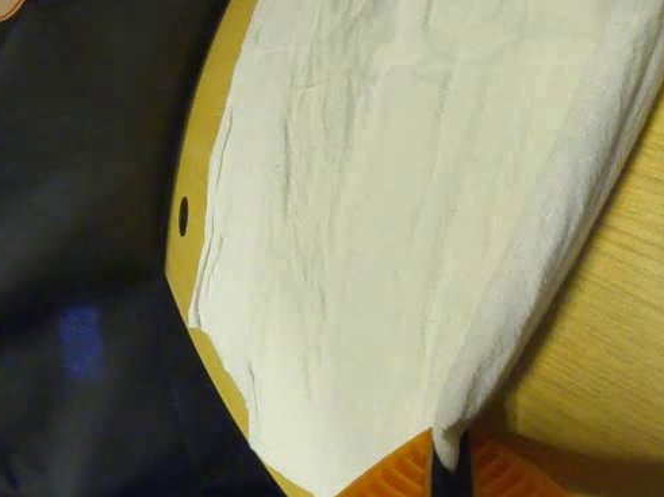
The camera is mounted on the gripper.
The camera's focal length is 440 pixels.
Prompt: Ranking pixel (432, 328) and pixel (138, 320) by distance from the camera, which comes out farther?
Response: pixel (138, 320)

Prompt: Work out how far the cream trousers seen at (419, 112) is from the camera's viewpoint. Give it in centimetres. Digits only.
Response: 14.6

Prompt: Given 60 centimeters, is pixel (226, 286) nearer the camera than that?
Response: yes

